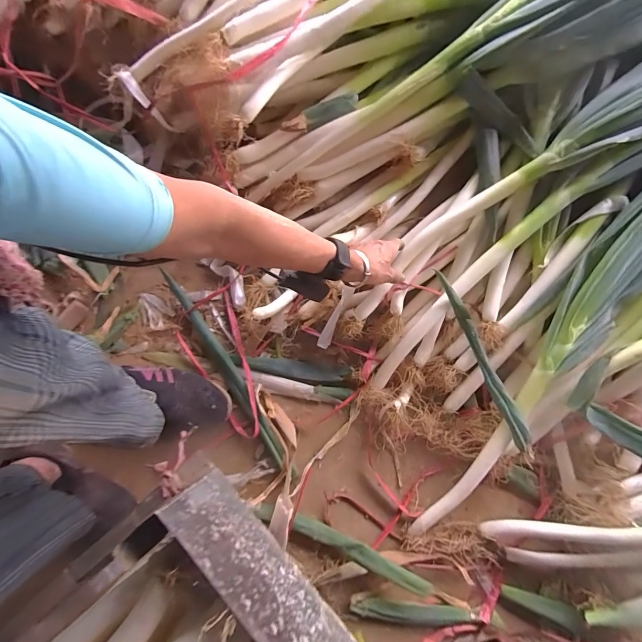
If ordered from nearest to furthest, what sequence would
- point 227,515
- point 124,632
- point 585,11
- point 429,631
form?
point 124,632 < point 227,515 < point 585,11 < point 429,631

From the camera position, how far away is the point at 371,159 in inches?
23.21

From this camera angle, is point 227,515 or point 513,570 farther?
point 513,570

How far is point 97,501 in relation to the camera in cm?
54.5

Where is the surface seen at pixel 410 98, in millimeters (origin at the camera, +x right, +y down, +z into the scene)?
(146, -362, 551)

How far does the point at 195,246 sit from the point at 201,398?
1.134ft

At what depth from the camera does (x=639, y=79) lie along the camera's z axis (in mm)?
489

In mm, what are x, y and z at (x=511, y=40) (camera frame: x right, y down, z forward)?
(278, -410, 495)

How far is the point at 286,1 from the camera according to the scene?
0.502 m

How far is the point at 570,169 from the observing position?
50.8 cm

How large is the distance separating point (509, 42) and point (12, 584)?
931 mm

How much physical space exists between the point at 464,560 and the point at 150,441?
529 millimetres

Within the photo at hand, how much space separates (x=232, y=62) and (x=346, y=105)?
0.632 feet

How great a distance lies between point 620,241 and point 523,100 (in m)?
0.264

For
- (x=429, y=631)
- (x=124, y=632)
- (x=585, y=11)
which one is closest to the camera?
(x=124, y=632)

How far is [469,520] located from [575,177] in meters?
0.571

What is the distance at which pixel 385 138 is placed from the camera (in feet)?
1.873

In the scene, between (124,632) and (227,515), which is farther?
(227,515)

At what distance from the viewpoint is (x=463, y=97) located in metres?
0.537

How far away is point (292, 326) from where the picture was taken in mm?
623

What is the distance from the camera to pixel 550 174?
1.710 feet

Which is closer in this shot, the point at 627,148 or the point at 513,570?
the point at 627,148

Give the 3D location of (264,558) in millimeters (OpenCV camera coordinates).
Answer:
(-58, 243, 346)
